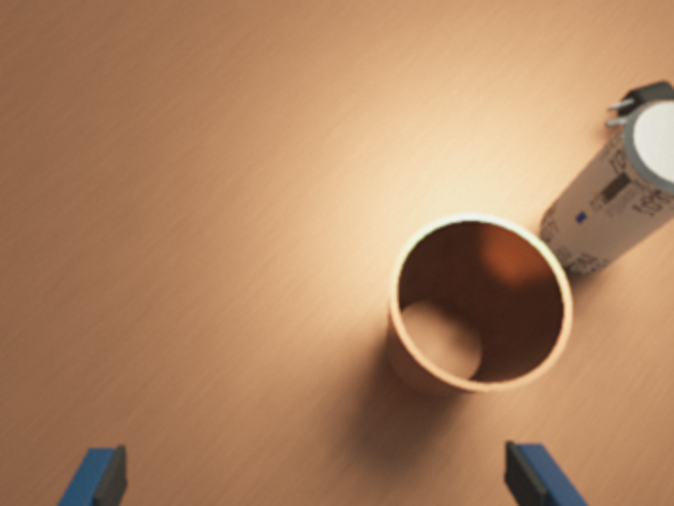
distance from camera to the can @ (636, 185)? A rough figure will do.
37 centimetres.
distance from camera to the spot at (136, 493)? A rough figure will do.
42 centimetres.
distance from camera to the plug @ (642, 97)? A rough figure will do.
49 centimetres.
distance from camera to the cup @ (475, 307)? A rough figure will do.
45 centimetres.
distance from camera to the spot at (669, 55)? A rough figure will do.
55 centimetres.
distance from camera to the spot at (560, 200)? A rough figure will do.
45 centimetres.
